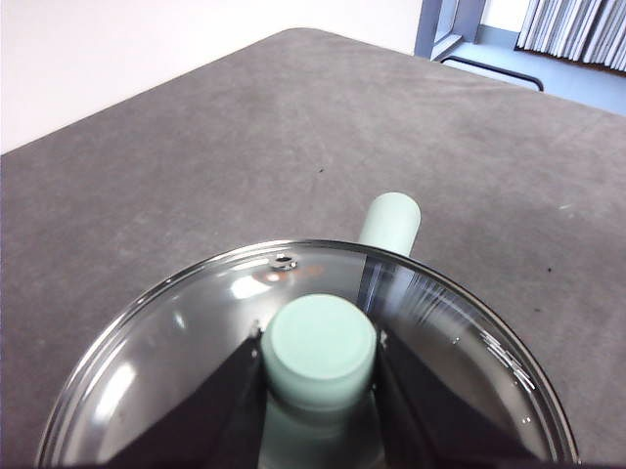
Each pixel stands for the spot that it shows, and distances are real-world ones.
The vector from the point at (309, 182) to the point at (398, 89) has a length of 262 millimetres.
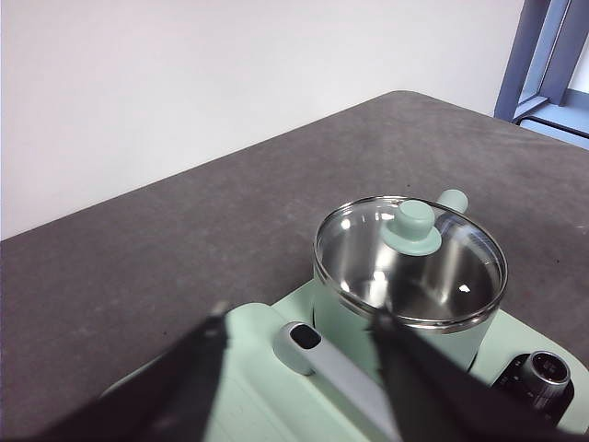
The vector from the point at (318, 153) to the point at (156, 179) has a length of 294 millimetres.
